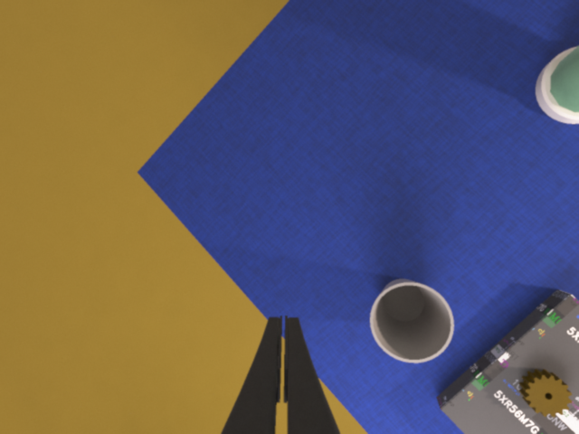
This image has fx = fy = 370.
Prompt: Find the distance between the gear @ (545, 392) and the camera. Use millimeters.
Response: 421

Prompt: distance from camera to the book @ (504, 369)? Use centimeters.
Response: 44.9

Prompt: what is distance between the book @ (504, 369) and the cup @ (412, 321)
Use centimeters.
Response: 11.5

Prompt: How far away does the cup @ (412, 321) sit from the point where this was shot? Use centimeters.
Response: 49.6

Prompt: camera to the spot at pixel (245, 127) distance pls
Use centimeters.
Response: 56.2

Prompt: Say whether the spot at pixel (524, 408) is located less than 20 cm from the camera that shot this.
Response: no

